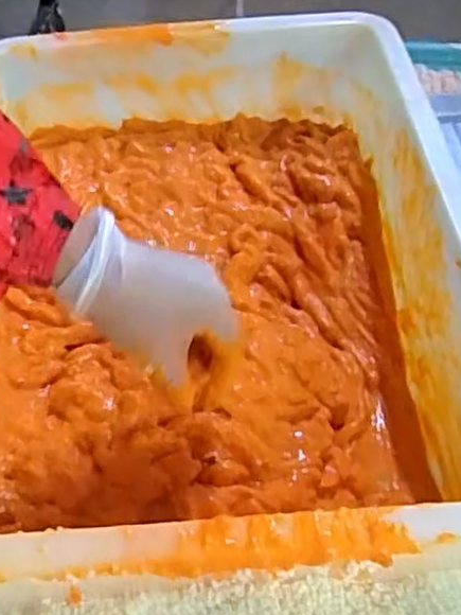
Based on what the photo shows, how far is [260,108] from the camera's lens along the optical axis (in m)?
0.706

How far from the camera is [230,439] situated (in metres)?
0.488

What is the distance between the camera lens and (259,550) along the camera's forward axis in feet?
1.139

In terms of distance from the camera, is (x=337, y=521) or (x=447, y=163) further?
(x=447, y=163)

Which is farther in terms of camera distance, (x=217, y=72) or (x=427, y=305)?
(x=217, y=72)

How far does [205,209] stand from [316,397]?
205 mm

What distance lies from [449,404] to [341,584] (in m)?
0.162

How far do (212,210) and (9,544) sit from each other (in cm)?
36.6

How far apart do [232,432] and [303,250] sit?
0.208 metres

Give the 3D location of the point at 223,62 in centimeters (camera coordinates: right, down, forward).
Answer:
(-0.8, -23.1, 67.4)

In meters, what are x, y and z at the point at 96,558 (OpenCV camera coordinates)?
(-0.066, 0.123, 0.345)

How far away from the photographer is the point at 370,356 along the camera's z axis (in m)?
0.584

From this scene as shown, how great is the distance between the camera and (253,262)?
0.615 m

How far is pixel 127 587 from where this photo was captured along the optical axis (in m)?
0.379

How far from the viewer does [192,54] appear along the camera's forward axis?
0.669m

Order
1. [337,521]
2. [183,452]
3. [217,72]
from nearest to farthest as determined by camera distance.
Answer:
[337,521] → [183,452] → [217,72]

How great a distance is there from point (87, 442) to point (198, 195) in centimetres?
26.4

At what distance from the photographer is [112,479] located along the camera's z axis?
46.7 centimetres

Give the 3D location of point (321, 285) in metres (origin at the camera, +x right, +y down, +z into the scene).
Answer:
(0.077, -0.019, 0.617)

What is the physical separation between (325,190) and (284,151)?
0.065 m

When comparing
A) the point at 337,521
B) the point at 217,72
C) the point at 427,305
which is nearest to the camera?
the point at 337,521

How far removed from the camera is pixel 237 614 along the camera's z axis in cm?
37.7
